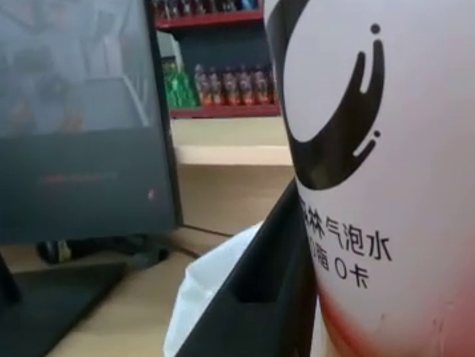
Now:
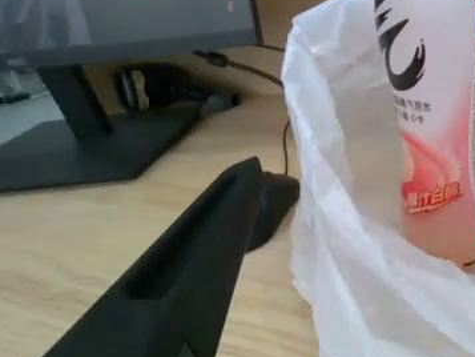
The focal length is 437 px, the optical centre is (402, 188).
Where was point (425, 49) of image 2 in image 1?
moved
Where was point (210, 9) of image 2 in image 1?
[130, 196]
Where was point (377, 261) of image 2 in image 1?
out of view
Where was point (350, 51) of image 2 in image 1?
hidden
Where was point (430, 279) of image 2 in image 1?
out of view
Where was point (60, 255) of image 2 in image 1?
out of view
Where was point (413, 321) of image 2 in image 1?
out of view
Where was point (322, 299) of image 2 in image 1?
out of view
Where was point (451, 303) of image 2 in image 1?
out of view
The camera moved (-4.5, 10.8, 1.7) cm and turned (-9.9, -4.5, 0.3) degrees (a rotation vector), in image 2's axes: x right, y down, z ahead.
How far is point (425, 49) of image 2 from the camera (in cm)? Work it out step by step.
Same point in image 1: it moved, so can't triangulate
Depth by eye: about 19.3 cm
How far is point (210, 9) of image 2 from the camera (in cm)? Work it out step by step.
Same point in image 1: (130, 196)
Lens distortion: small
With the camera's turn undone = (130, 196) rotated by (9.9, 4.5, -0.3) degrees = (173, 123)
Shift in y = 123 - 9 = 114 px
Pixels from centre = 123 - 188 = -65 px
Depth = (focal length * move down - pixels from centre * move ahead) / shift = (437 * 10.8 - (-65) * 1.7) / 114 = (4719.6 - (-110.5)) / 114 = 4830.1 / 114 = 42.4 cm
